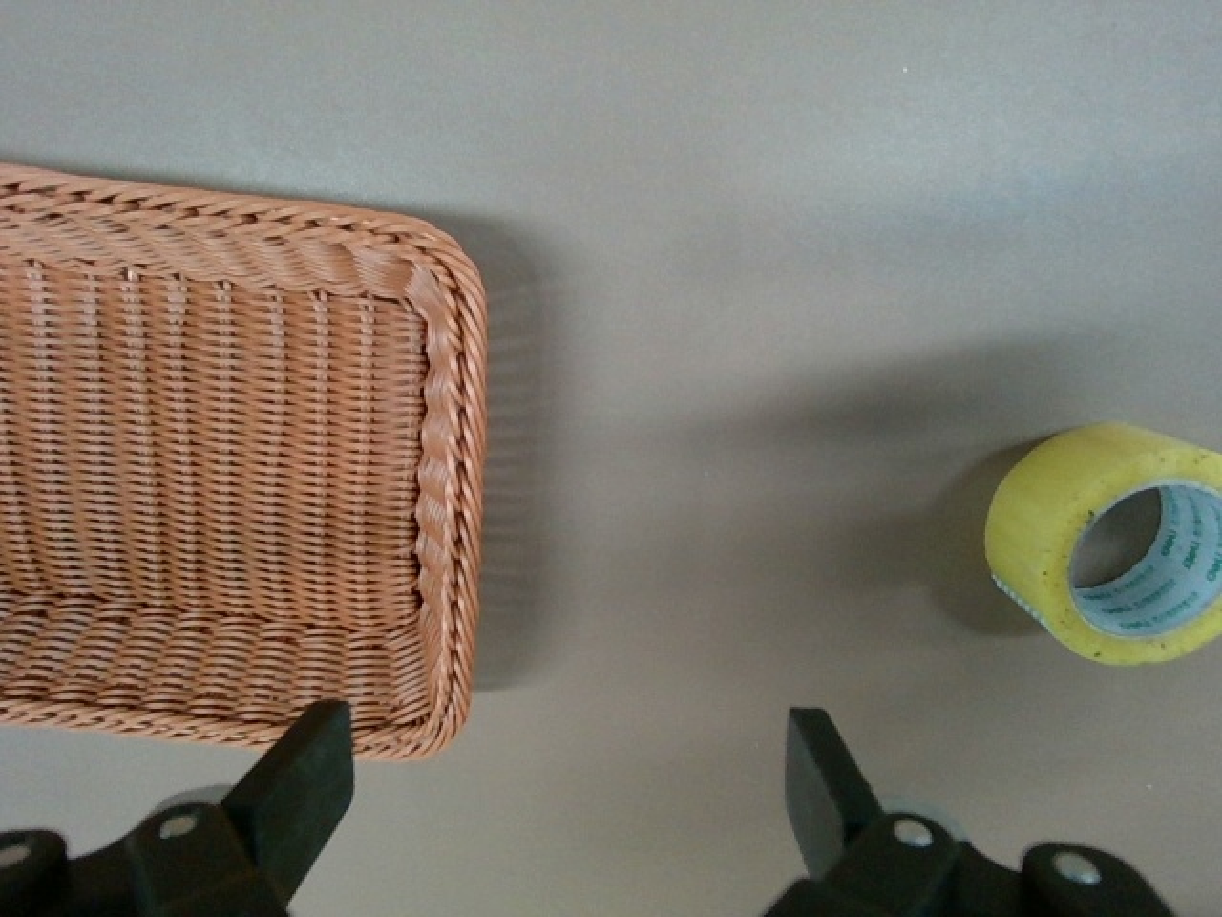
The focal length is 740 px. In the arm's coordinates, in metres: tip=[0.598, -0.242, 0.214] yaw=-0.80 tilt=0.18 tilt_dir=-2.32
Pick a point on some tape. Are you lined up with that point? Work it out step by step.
Tape: at (1114, 545)
Going straight down, the gripper lands at: (591, 477)
Gap right in the picture: about 0.277 m
Gap up in the picture: about -0.046 m
Picture right, in the arm's axes = (cos(yaw), sin(yaw)) = (cos(-0.80), sin(-0.80)) = (0.697, -0.717)
Picture up, in the arm's axes = (-sin(yaw), cos(yaw)) = (0.717, 0.697)
Move = gap right * picture right + gap up * picture up = 0.277 * (0.697, -0.717) + (-0.046) * (0.717, 0.697) = (0.160, -0.231) m
New position = tip + move = (0.598, -0.242) + (0.160, -0.231) = (0.758, -0.473) m
Distance to move = sqrt(0.160^2 + (-0.231)^2) = 0.281 m
Lined up (within 0.02 m)? 0.281 >= 0.02, so no
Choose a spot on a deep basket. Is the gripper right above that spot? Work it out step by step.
Deep basket: at (230, 497)
Going straight down, the gripper lands at: (591, 477)
Gap right in the picture: about -0.181 m
Gap up in the picture: about -0.005 m
Picture right, in the arm's axes = (cos(yaw), sin(yaw)) = (cos(-0.80), sin(-0.80)) = (0.697, -0.717)
Picture up, in the arm's axes = (-sin(yaw), cos(yaw)) = (0.717, 0.697)
Move = gap right * picture right + gap up * picture up = -0.181 * (0.697, -0.717) + (-0.005) * (0.717, 0.697) = (-0.130, 0.126) m
New position = tip + move = (0.598, -0.242) + (-0.130, 0.126) = (0.468, -0.116) m
Distance to move = sqrt((-0.130)^2 + 0.126^2) = 0.181 m
Lined up (within 0.02 m)? 0.181 >= 0.02, so no
